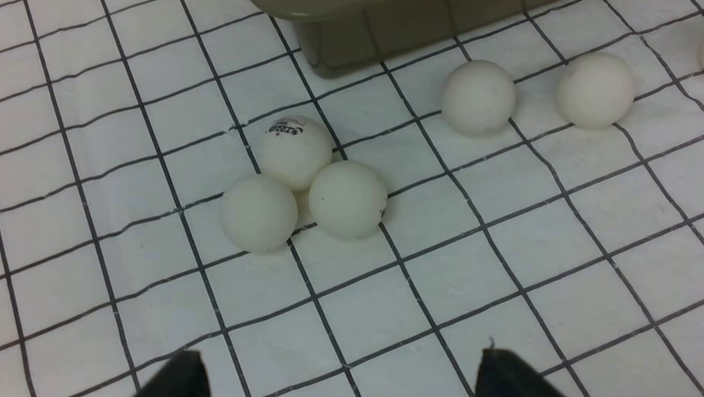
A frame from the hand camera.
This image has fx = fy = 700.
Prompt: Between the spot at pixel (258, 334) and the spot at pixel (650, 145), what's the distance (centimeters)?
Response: 23.5

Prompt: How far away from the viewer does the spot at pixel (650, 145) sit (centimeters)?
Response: 39.4

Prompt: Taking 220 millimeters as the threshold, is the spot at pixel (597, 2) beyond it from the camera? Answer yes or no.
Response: yes

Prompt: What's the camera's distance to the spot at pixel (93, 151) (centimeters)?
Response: 40.0

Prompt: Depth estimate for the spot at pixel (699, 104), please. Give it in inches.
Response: 16.0

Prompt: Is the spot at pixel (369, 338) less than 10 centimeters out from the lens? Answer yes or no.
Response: no

